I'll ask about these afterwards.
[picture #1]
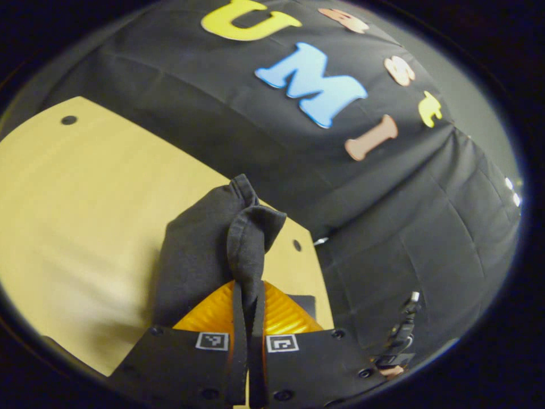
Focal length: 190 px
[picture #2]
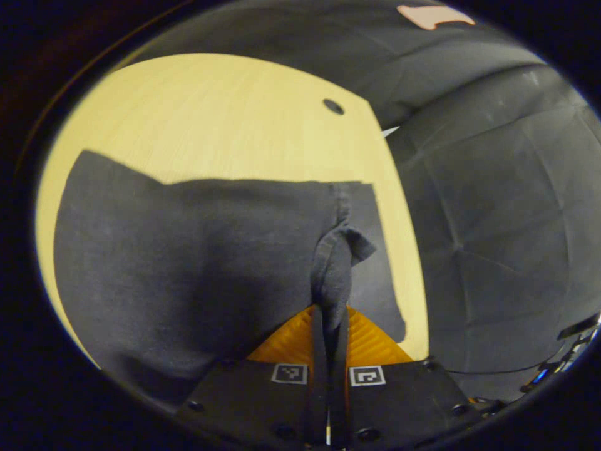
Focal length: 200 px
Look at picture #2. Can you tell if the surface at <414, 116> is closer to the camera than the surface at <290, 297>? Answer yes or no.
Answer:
no
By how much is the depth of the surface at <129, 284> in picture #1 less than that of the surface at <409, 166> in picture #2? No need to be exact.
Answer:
0.32 metres
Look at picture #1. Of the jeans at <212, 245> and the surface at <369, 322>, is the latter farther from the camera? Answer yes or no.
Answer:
yes
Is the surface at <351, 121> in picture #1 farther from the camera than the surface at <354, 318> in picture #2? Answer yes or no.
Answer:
yes
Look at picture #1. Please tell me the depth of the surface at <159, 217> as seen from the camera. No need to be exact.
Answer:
around 0.35 metres
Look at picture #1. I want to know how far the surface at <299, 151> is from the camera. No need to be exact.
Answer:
around 0.72 metres
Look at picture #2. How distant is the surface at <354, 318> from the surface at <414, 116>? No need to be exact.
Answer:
around 0.66 metres
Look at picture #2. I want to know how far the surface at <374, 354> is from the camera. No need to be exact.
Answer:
around 0.08 metres
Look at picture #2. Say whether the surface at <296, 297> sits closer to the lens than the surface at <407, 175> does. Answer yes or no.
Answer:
yes
